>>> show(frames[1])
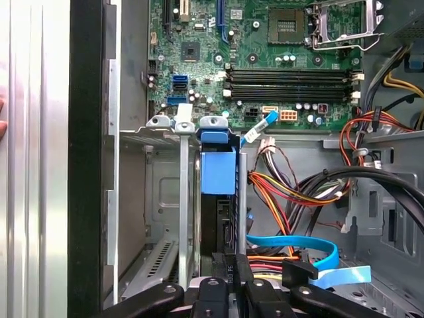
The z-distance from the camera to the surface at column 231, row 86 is 292 mm.
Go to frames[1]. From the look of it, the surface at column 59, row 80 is 322 mm from the camera.
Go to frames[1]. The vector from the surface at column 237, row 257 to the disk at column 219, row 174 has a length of 49 mm.
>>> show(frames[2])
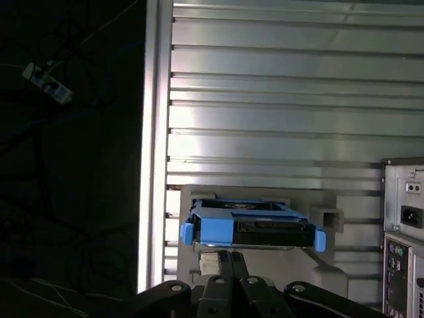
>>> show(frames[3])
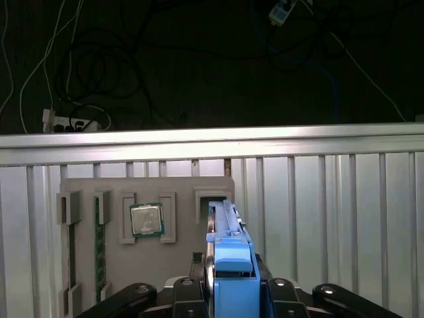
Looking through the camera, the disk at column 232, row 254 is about 126 mm away.
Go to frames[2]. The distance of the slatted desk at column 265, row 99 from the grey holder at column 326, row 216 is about 180 mm.
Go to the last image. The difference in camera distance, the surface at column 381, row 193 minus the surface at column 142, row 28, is -799 mm.
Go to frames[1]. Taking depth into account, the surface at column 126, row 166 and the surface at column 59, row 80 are 173 mm apart.
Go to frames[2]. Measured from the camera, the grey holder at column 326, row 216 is 347 mm away.
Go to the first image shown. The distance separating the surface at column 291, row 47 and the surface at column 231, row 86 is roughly 83 mm.
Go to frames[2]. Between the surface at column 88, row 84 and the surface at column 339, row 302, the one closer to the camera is the surface at column 339, row 302.
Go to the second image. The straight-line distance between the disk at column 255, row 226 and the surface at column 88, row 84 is 1230 mm.
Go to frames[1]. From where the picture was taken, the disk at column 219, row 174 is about 161 mm away.
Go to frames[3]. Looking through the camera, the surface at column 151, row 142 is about 320 mm away.
